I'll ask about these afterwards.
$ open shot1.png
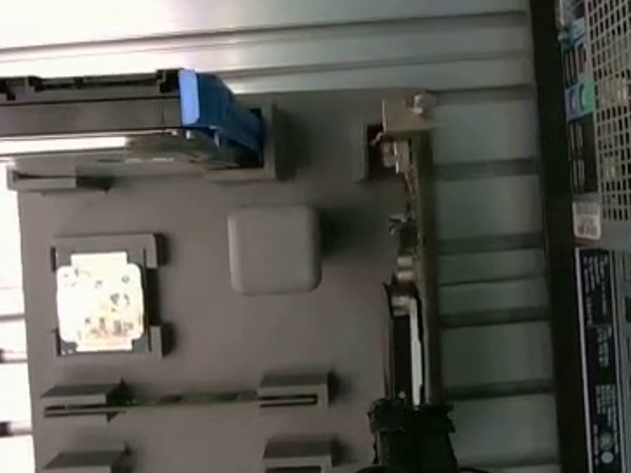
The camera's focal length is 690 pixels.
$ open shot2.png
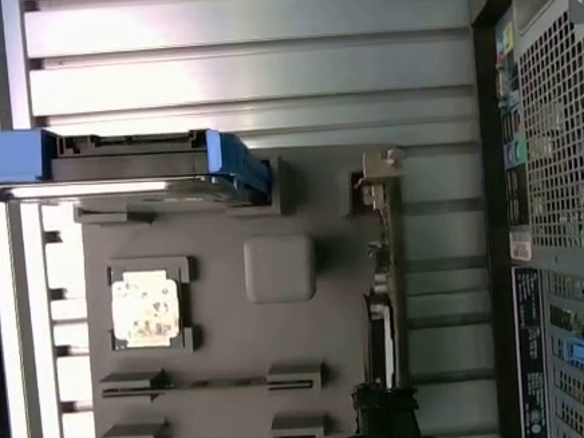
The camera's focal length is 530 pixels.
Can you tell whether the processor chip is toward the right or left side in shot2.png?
left
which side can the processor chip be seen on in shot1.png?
left
